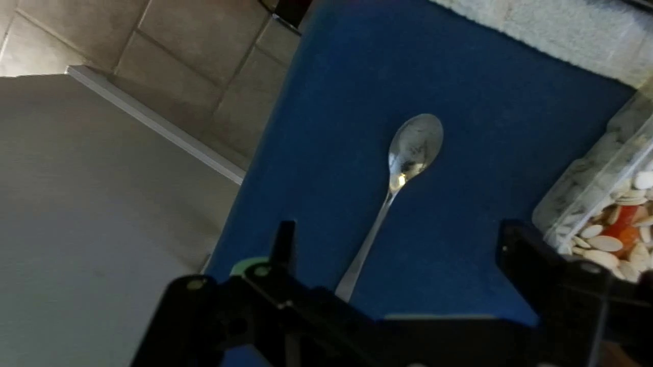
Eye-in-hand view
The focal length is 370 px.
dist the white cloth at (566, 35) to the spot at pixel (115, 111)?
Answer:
Straight line: 1.133 meters.
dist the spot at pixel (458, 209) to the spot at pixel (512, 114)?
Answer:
Straight line: 0.079 meters.
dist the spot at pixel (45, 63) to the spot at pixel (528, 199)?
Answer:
Straight line: 1.404 meters.
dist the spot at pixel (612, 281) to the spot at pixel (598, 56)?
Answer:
Straight line: 0.205 meters.
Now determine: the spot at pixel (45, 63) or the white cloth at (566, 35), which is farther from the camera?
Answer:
The spot at pixel (45, 63), it's more distant.
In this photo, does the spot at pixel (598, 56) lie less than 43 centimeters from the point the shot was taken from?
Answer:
Yep.
